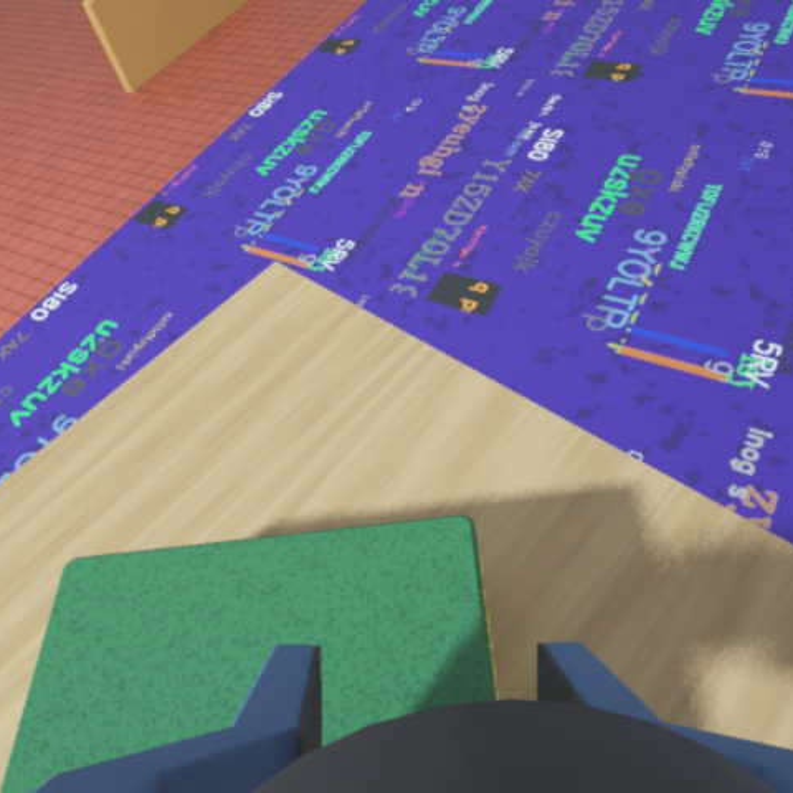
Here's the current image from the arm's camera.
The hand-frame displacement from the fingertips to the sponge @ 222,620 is 4.2 centimeters to the left, 0.4 centimeters up and 3.3 centimeters forward.
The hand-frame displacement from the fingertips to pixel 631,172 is 9.1 centimeters to the right, 13.8 centimeters up and 14.3 centimeters forward.
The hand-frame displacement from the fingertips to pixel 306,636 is 2.3 centimeters to the left, 0.2 centimeters up and 2.6 centimeters forward.
